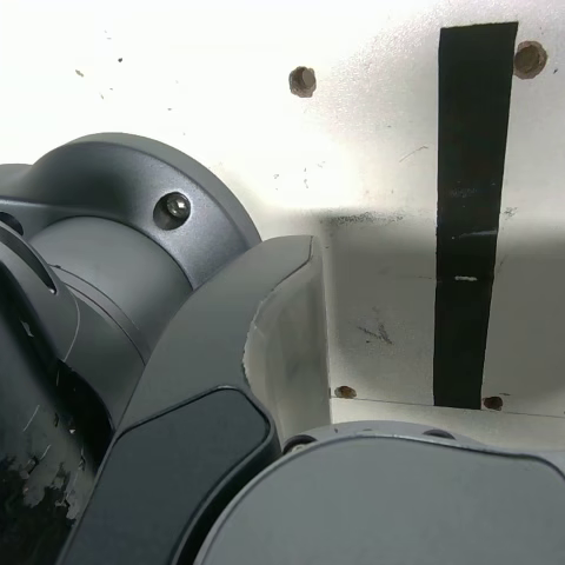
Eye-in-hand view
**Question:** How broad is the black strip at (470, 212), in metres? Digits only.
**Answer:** 0.020

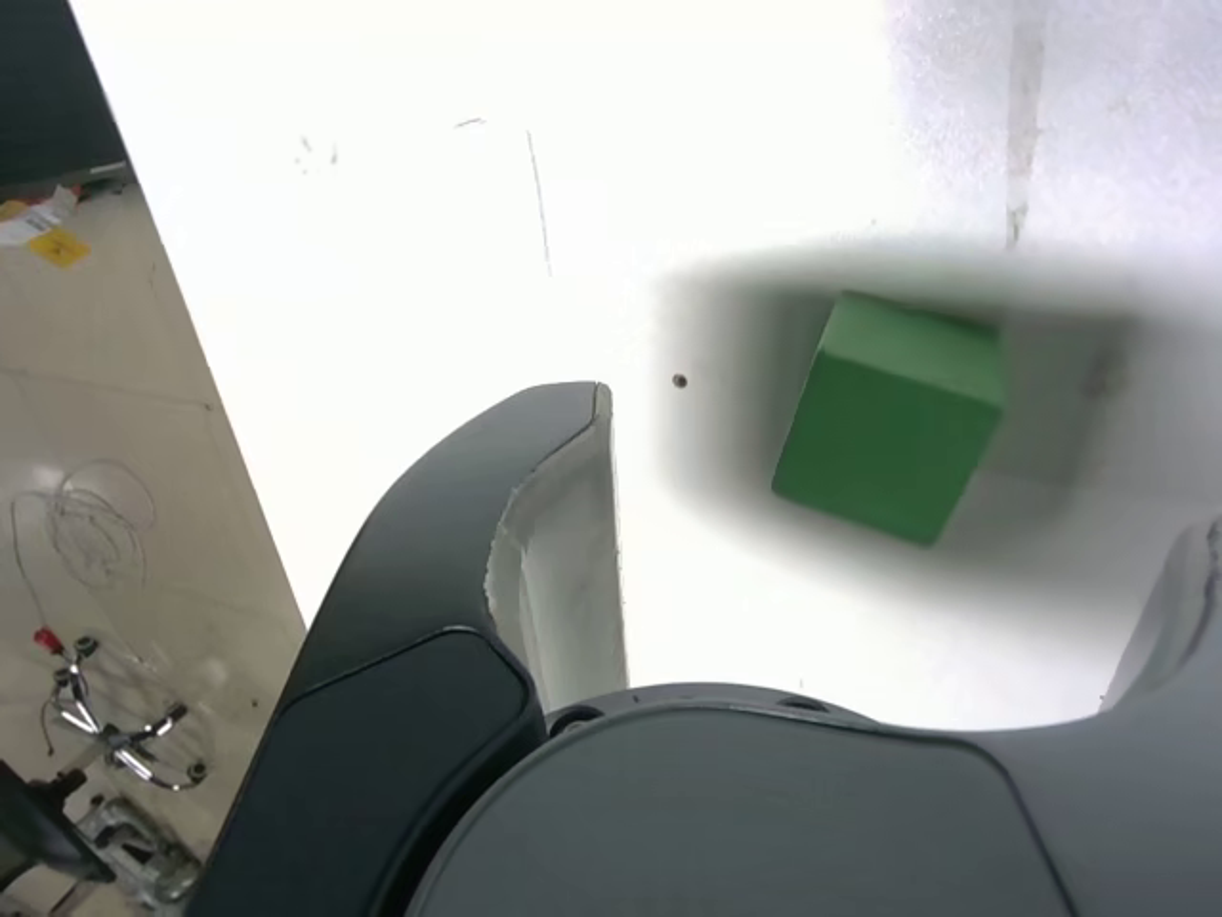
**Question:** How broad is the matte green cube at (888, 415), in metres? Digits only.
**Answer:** 0.040

